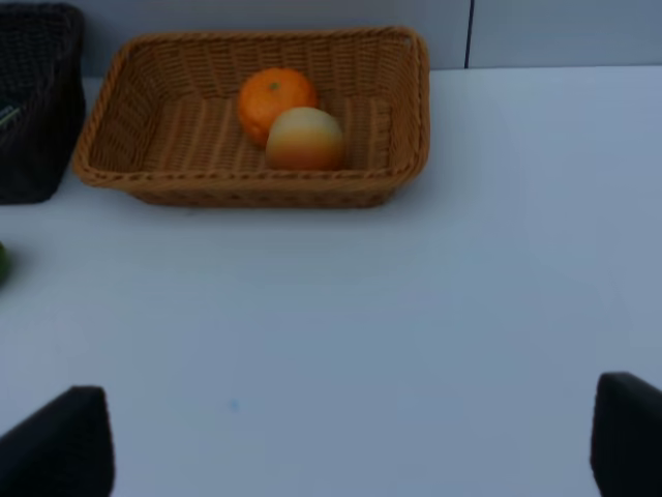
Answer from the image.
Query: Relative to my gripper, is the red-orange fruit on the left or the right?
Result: left
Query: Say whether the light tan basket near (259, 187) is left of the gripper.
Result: yep
